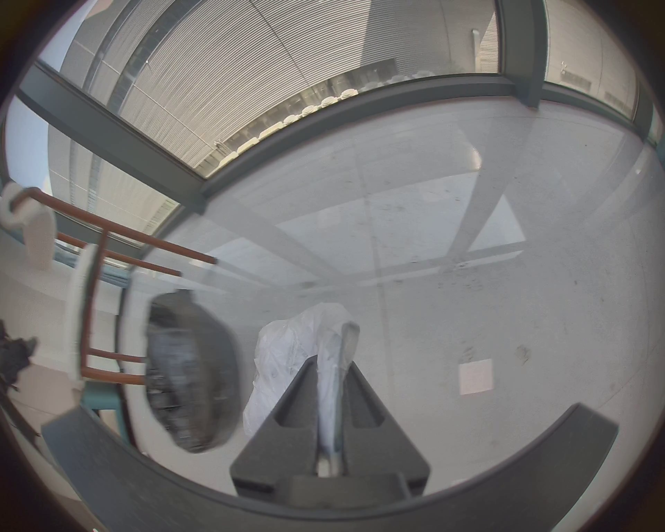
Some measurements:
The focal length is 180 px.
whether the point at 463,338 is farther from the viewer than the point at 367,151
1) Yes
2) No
2
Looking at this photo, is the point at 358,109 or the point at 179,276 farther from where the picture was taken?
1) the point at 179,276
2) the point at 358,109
1
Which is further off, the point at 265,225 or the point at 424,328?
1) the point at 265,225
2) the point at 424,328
1
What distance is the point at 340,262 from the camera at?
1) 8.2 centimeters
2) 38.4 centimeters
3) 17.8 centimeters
2
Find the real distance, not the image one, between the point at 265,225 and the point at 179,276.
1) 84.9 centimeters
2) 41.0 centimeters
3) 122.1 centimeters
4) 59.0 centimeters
4
